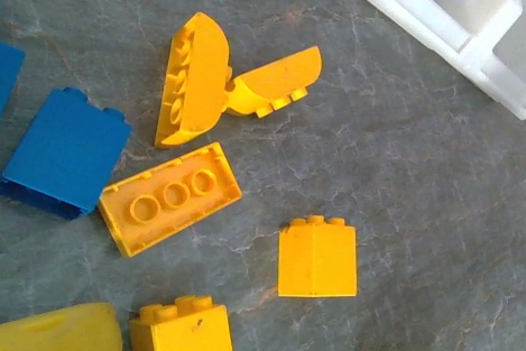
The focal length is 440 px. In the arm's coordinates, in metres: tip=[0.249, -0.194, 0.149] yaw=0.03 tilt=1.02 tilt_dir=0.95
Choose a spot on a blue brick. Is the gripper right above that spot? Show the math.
Blue brick: at (62, 154)
Where the gripper would land: (111, 309)
Offset right in the image ≈ -0.034 m
Offset up in the image ≈ 0.056 m
Image right, in the arm's axes = (cos(yaw), sin(yaw)) = (cos(0.03), sin(0.03)) = (1.000, 0.030)
Image up, in the arm's axes = (-sin(yaw), cos(yaw)) = (-0.030, 1.000)
Move = offset right × image right + offset up × image up = -0.034 × (1.000, 0.030) + 0.056 × (-0.030, 1.000) = (-0.036, 0.055) m
New position = tip + move = (0.249, -0.194) + (-0.036, 0.055) = (0.213, -0.139) m
Distance to move = √((-0.036)² + 0.055²) = 0.066 m
Lined up (within 0.02 m)? 0.066 ≥ 0.02, so no
